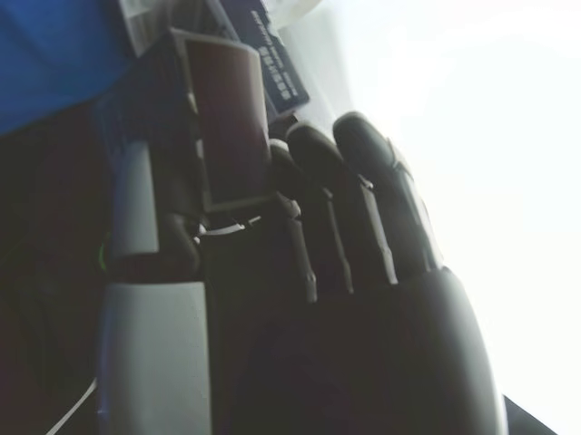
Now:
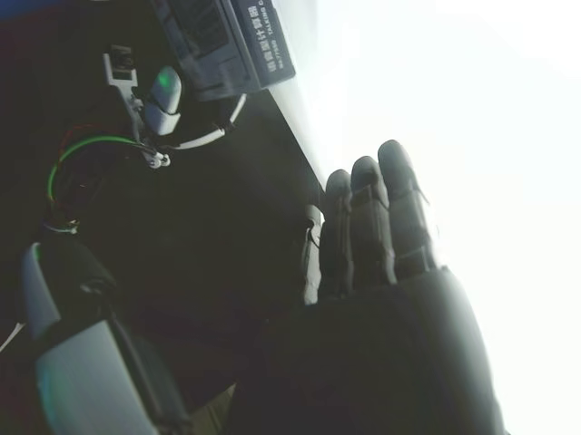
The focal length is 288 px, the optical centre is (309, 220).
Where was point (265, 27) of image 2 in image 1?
[276, 62]
